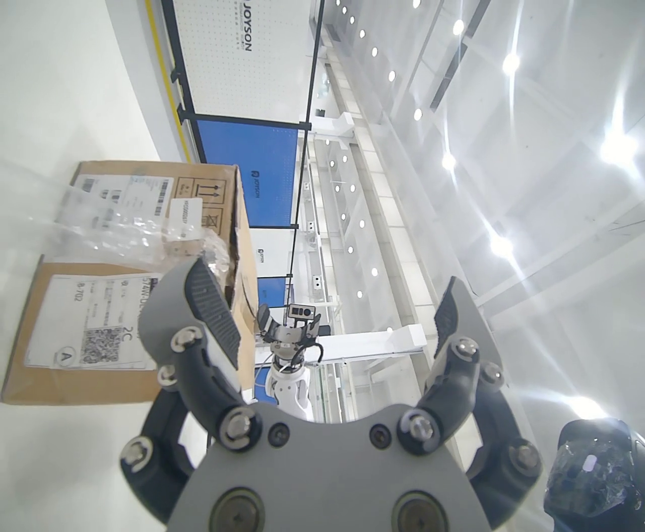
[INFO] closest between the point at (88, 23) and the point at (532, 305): The point at (88, 23).
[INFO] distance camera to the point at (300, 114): 214 centimeters.
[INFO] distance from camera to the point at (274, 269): 413 centimeters.
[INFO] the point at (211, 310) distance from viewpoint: 10 centimeters.
